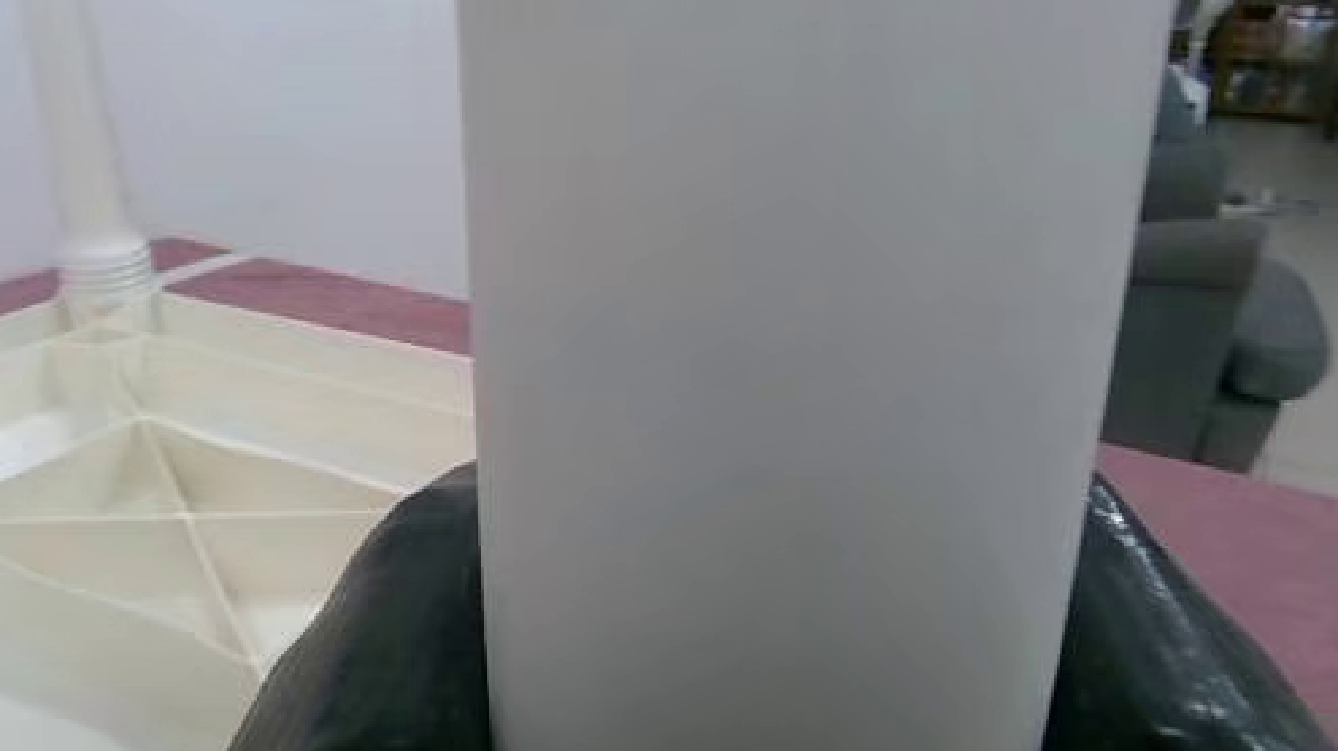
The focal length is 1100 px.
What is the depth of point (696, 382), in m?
0.054
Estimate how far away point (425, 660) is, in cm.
6.0
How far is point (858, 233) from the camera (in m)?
0.052
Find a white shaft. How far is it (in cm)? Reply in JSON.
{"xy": [817, 31], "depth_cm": 5.2}
